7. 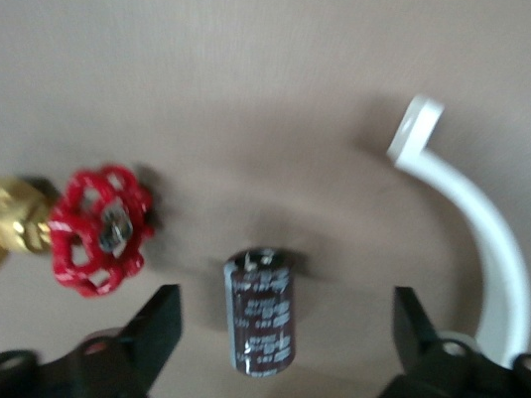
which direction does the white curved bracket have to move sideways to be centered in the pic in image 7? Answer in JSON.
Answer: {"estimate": "left"}
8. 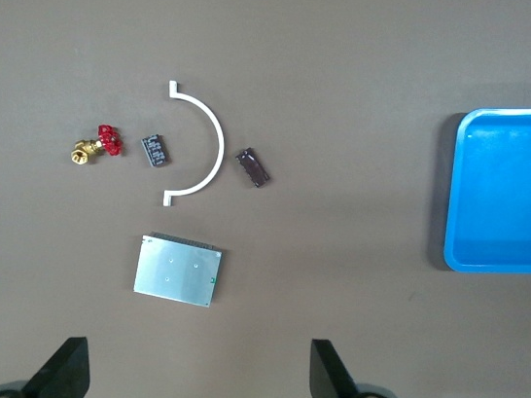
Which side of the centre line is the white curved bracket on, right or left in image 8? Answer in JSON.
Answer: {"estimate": "left"}
